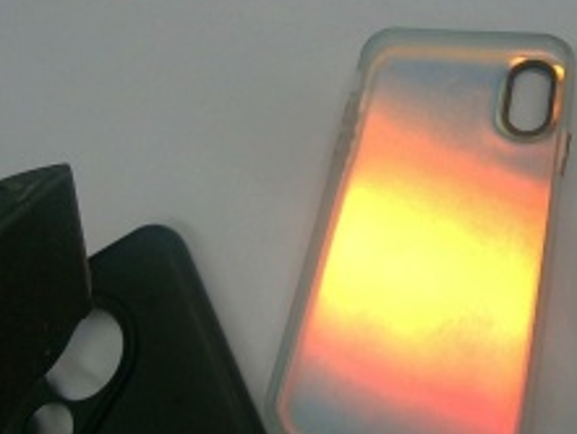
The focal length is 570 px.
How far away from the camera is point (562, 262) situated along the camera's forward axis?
16.8cm

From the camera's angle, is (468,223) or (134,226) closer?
(468,223)

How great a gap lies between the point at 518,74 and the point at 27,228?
0.175 meters

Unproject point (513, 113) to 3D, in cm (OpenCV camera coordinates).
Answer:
(7.8, -3.6, 19.1)

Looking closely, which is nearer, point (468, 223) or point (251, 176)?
point (468, 223)

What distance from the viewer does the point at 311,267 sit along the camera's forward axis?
7.52 inches

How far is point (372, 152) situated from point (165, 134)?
0.084m

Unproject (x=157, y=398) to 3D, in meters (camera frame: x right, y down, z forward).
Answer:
(-0.039, 0.055, 0.177)

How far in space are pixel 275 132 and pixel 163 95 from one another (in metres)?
0.056

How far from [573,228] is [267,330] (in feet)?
0.334

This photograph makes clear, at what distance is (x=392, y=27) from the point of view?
0.219m

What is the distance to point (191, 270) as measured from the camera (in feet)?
0.637

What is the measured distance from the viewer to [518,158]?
18.4 centimetres

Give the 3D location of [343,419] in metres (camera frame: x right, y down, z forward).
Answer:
(0.017, 0.060, 0.170)

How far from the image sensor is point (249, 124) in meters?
0.220

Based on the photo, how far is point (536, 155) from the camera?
0.183 m

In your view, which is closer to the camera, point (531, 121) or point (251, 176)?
point (531, 121)

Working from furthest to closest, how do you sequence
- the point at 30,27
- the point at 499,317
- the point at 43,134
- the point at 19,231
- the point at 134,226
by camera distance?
the point at 30,27, the point at 43,134, the point at 134,226, the point at 499,317, the point at 19,231

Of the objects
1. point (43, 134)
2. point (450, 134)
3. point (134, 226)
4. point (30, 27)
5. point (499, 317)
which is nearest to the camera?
point (499, 317)

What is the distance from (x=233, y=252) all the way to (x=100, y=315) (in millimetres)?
50

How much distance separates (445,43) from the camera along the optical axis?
20.9 cm

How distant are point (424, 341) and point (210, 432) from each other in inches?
2.70

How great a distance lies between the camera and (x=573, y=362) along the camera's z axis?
158 mm
